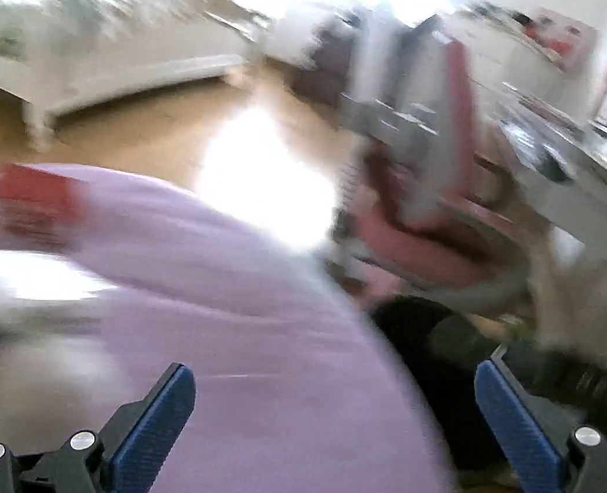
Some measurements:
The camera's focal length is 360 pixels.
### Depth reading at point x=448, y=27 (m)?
2.096 meters.

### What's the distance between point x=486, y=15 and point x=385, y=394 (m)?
2.689 meters.

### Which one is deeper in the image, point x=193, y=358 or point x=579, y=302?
Point x=579, y=302.

